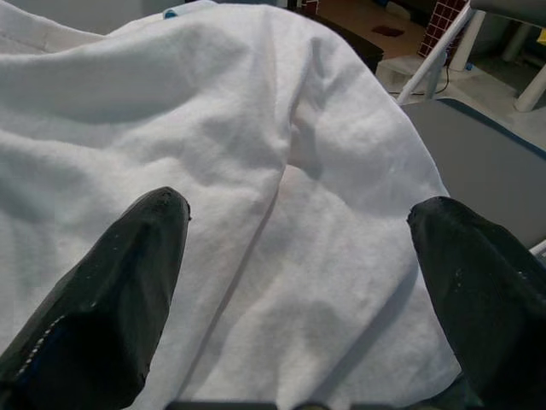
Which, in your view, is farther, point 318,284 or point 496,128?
point 496,128

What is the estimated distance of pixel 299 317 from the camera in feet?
0.517

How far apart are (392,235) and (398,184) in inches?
1.01

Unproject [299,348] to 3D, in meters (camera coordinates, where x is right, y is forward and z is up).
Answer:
(0.012, 0.157, -0.067)

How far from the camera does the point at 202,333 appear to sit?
0.134 m

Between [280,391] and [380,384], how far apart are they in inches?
2.23

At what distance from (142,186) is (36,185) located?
4.1 cm

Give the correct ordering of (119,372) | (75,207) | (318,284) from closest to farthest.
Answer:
(119,372) → (75,207) → (318,284)

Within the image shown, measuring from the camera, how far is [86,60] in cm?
13.2

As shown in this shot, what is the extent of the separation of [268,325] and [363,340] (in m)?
0.051

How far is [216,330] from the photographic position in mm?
139

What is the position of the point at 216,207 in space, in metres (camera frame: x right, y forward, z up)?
(-0.023, 0.139, -0.002)

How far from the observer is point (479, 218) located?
0.267 ft

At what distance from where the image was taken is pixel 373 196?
0.564 feet

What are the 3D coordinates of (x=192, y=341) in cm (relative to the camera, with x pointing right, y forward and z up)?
(-3.1, 13.3, -5.4)

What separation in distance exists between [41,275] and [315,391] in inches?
5.03

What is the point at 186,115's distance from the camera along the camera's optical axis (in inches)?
5.73

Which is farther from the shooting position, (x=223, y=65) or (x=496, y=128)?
(x=496, y=128)

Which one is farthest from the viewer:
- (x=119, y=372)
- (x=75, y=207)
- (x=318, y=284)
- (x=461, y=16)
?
(x=461, y=16)

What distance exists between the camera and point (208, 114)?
0.146 meters

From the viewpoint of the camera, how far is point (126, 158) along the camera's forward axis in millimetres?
141

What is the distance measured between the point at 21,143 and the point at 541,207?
699 mm

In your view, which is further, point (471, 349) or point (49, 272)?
point (49, 272)
